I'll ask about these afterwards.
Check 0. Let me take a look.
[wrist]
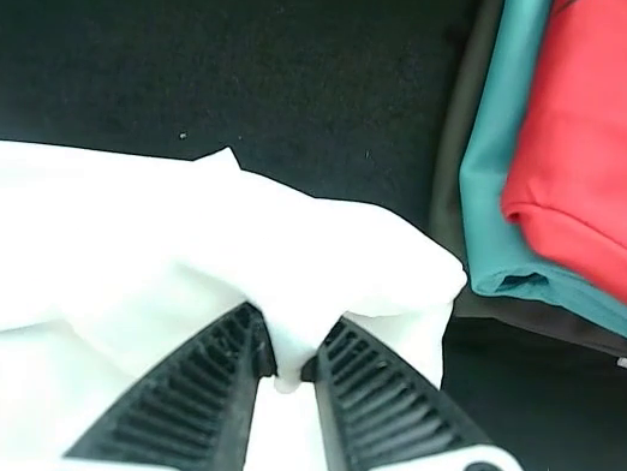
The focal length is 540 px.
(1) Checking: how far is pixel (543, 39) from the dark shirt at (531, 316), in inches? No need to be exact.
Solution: 4 inches
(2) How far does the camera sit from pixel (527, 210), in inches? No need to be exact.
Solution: 6 inches
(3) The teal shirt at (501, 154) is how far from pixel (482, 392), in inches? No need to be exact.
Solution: 4 inches
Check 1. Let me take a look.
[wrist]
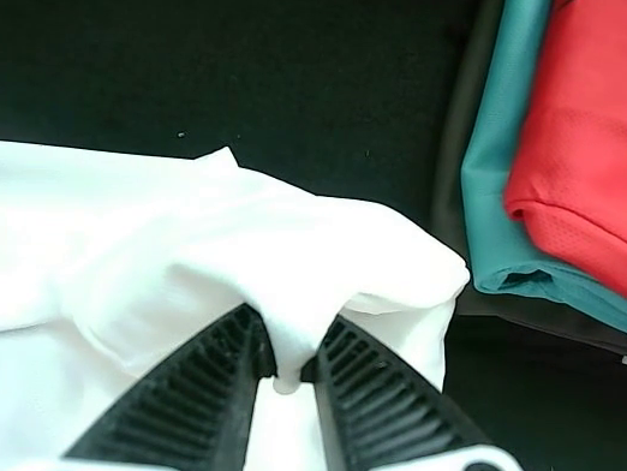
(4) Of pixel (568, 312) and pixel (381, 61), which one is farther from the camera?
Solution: pixel (381, 61)
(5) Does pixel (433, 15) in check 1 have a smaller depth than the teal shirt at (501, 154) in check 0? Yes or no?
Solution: no
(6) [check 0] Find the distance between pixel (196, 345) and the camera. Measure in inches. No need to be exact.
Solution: 4 inches
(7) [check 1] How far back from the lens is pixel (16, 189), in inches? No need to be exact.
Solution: 7 inches
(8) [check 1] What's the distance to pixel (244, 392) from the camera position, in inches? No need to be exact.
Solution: 4 inches
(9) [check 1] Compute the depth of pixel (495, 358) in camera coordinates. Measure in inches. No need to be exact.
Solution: 9 inches
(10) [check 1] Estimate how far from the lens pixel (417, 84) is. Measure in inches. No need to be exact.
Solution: 9 inches
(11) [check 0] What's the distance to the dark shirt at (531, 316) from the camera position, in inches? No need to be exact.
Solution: 8 inches
